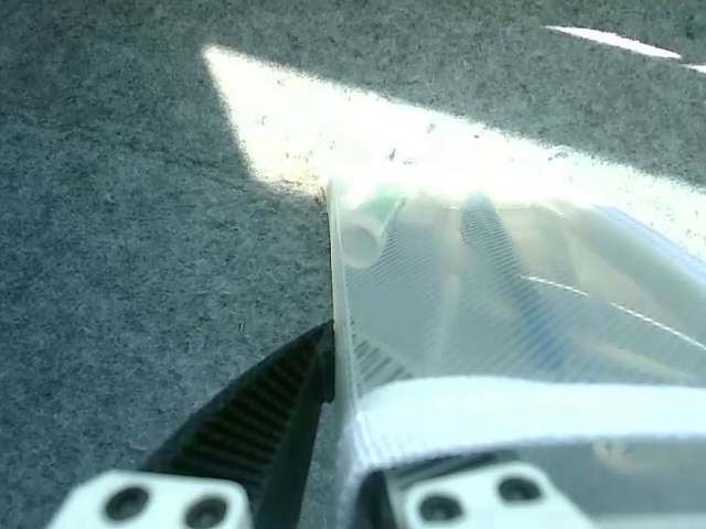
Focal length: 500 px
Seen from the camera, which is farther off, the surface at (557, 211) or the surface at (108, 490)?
The surface at (557, 211)
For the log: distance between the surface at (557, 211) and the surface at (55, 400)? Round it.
Approximately 0.29 m
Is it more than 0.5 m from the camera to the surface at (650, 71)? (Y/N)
N
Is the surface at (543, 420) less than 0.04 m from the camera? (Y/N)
N
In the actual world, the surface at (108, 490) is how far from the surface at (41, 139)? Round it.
Approximately 0.27 m
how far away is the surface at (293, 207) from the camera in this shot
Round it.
Approximately 0.28 m
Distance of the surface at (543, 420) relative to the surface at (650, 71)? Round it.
Approximately 0.27 m
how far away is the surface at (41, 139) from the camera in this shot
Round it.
Approximately 0.28 m
